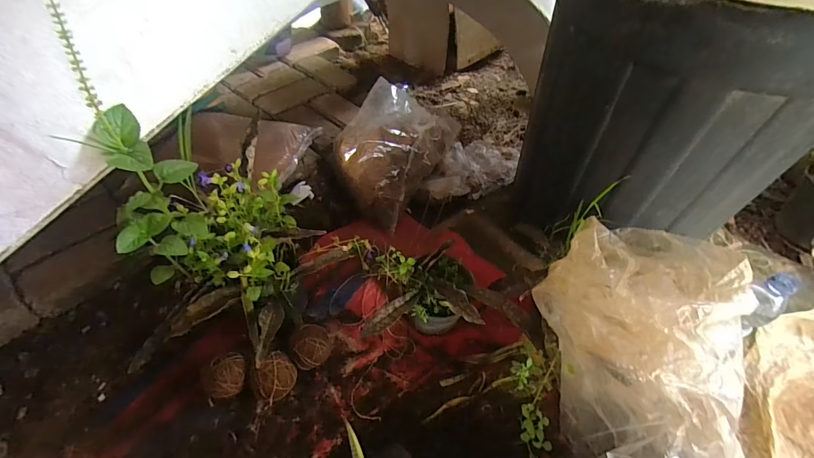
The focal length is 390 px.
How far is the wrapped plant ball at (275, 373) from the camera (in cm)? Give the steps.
Edges: (258, 393), (291, 360)
Real span: about 7.4 cm
Span in pixels = sqrt((291 - 258)^2 + (393 - 360)^2) = 47 px
Distance from the camera = focal length * real span / span in pixels = 390 * 7.4 / 47 = 61.4 cm
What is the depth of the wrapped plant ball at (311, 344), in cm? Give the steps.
Edges: (310, 323), (310, 370)
Real span: about 7.8 cm
Span in pixels = 370 - 323 = 47 px
Distance from the camera = focal length * real span / span in pixels = 390 * 7.8 / 47 = 64.7 cm
